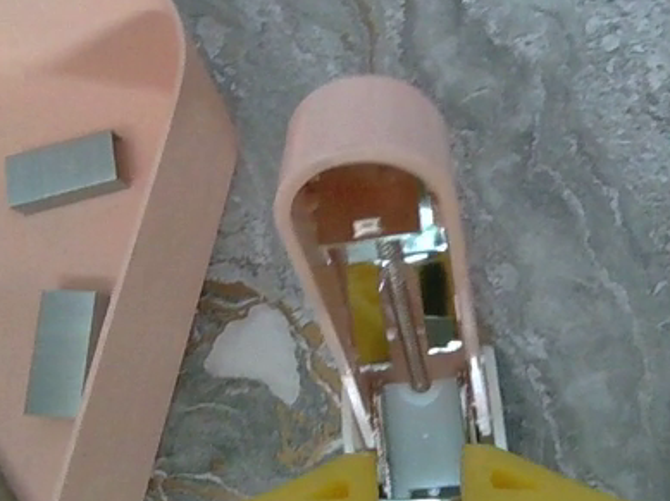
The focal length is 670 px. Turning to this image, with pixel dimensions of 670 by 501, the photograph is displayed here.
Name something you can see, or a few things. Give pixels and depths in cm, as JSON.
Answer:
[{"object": "tray", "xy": [176, 195], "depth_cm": 11.9}, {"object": "stapler", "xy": [374, 281], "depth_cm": 9.8}]

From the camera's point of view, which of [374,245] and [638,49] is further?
[638,49]

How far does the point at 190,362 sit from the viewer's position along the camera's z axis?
0.148 meters

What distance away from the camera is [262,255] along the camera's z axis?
0.490ft

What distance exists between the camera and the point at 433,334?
10.4cm

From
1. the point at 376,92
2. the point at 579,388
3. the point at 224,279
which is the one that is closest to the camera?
the point at 376,92

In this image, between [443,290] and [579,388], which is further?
[579,388]

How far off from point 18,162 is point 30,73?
0.96 inches

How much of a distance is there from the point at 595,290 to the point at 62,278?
0.115 meters

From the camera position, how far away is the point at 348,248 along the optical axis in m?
0.092

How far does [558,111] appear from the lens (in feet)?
0.464

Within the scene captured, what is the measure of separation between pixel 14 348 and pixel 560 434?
0.118 m

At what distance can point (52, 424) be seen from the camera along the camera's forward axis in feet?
0.492

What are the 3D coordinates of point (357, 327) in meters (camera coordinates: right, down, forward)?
(0.004, 0.012, 0.104)

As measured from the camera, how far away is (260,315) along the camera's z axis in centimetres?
14.7

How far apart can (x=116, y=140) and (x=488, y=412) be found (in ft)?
0.336

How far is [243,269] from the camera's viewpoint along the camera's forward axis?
0.150 meters

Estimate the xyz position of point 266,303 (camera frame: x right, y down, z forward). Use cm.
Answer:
(-1.4, 1.1, 14.7)
